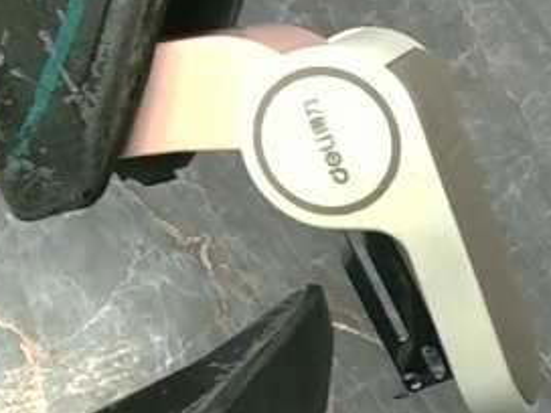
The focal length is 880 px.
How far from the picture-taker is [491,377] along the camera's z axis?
0.416 ft

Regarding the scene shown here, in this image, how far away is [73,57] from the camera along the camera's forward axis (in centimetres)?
13.0

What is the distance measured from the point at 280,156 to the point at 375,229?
0.017 metres

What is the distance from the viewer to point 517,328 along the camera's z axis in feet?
0.435

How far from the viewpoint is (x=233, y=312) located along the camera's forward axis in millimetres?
328

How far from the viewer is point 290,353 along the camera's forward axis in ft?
0.397

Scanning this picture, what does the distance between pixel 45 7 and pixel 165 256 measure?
0.693ft

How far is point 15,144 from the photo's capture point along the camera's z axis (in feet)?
0.448

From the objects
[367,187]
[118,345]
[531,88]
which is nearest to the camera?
[367,187]

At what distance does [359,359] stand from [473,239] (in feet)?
0.669

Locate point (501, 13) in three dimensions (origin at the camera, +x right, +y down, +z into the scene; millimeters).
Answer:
(101, -87, 382)

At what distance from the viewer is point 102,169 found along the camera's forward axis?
13.5cm

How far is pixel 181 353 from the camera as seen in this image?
322 mm

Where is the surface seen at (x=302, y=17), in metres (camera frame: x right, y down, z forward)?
(0.013, -0.080, 0.378)

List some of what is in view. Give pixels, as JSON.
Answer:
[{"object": "black rail", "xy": [391, 318]}]

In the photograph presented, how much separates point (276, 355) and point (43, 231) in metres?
0.238

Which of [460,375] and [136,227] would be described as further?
[136,227]
